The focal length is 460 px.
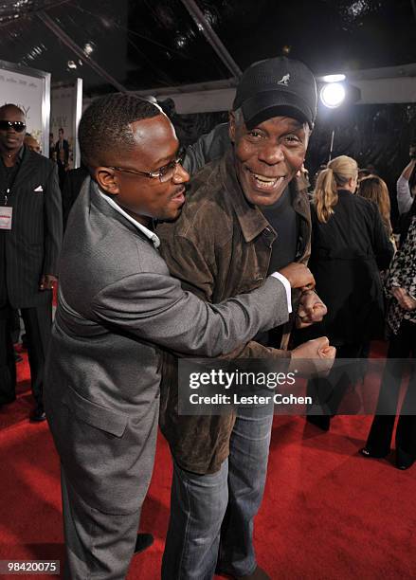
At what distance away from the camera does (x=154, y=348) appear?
126 centimetres

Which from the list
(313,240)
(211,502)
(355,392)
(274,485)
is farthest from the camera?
(355,392)

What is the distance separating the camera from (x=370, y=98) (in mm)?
6363

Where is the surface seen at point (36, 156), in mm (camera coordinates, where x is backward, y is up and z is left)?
(-3051, 890, 1147)

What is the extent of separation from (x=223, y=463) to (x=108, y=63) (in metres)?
7.67

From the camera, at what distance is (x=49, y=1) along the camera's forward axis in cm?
585

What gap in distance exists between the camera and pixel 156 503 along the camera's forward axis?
2344 mm

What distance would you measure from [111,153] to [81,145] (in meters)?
0.10

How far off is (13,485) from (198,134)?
267 inches

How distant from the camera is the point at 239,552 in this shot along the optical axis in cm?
183

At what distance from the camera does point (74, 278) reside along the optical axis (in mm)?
1095

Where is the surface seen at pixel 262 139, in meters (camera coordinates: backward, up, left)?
(-1.32, 0.43, -0.16)

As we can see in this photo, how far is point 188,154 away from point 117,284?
0.95m

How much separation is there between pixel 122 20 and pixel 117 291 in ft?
21.9

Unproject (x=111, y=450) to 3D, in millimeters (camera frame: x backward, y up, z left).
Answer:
(-1283, -452, 272)

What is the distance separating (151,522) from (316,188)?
225cm

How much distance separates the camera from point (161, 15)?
20.2 feet

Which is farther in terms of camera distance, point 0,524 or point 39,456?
point 39,456

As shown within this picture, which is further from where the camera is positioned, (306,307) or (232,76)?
(232,76)

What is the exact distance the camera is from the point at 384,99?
246 inches

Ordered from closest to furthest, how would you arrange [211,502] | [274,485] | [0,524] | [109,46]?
1. [211,502]
2. [0,524]
3. [274,485]
4. [109,46]

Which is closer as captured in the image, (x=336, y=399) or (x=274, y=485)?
(x=274, y=485)

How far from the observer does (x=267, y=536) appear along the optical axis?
2129 mm
